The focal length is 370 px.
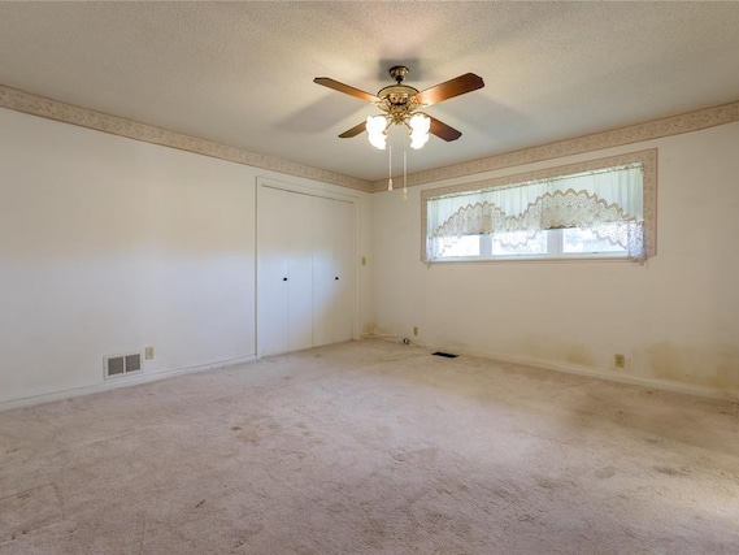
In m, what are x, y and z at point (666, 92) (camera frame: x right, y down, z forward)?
(2.25, -1.39, 2.73)

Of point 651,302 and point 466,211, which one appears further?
point 466,211

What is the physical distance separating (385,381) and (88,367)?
258 centimetres

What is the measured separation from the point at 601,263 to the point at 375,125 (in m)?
2.67

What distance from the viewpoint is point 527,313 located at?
13.5 feet

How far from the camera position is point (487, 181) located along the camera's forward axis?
14.6 ft

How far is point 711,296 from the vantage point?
3.02 m

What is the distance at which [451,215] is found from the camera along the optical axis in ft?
15.7

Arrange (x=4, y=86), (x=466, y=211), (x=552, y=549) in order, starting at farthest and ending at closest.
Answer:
(x=466, y=211) → (x=4, y=86) → (x=552, y=549)

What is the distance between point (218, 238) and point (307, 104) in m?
1.87

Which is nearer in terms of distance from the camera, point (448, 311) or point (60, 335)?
point (60, 335)

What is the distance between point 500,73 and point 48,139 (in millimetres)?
3536

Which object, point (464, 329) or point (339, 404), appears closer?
point (339, 404)

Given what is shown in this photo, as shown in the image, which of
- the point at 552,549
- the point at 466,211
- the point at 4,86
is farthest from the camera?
the point at 466,211

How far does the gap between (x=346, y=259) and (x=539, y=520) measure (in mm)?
4312

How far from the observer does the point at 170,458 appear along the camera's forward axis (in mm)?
2175

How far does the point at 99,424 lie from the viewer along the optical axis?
266 centimetres

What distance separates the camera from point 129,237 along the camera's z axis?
3524 millimetres

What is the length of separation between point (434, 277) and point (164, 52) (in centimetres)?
367

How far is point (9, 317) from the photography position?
2.97 metres

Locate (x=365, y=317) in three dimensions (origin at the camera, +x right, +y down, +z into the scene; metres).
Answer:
(-0.04, 0.61, 5.72)

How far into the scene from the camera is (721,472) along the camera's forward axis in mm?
1899

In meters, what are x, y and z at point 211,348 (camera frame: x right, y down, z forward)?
(-1.69, 0.77, 4.09)
